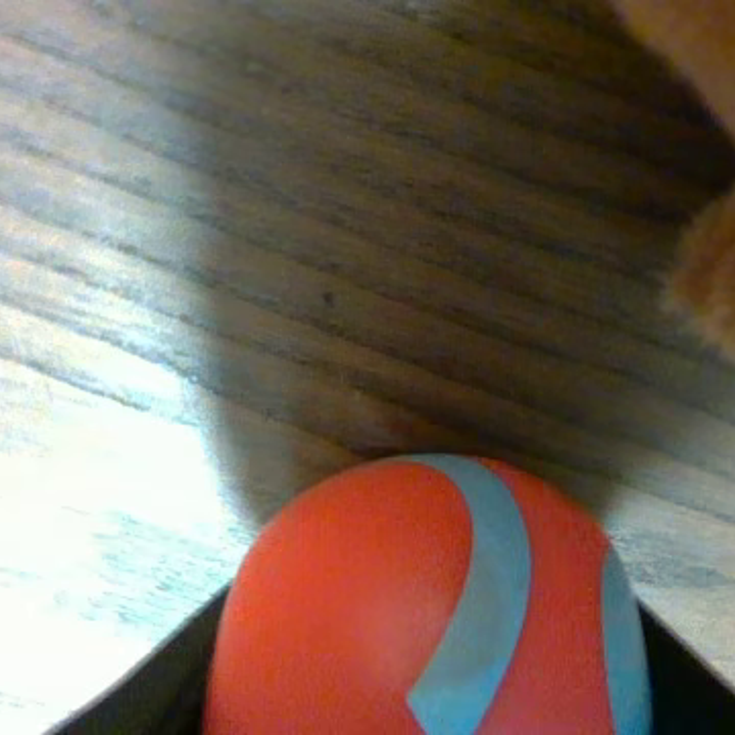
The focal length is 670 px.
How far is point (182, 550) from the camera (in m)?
0.107
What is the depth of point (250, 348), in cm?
9.2
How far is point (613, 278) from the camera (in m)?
0.086
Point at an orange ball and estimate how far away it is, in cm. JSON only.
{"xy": [433, 615], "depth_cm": 6.2}
